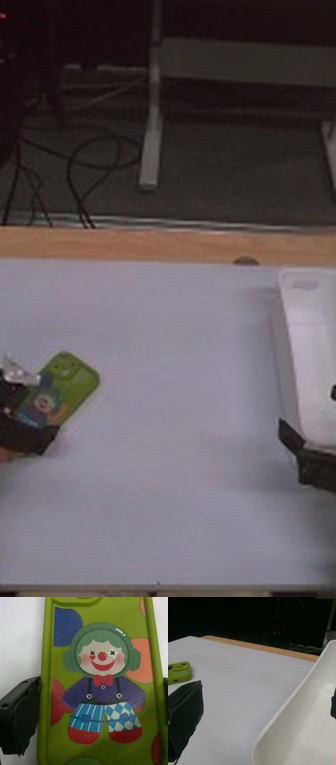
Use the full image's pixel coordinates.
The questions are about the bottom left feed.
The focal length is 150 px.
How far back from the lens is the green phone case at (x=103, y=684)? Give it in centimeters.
8.6 cm.

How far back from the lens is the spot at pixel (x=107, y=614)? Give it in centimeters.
9.6 cm.

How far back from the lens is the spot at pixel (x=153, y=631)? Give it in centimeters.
9.1 cm.

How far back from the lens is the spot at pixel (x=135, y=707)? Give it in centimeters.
8.2 cm.

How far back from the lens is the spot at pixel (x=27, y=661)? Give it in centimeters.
11.1 cm.

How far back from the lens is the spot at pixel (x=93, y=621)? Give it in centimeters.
9.5 cm.

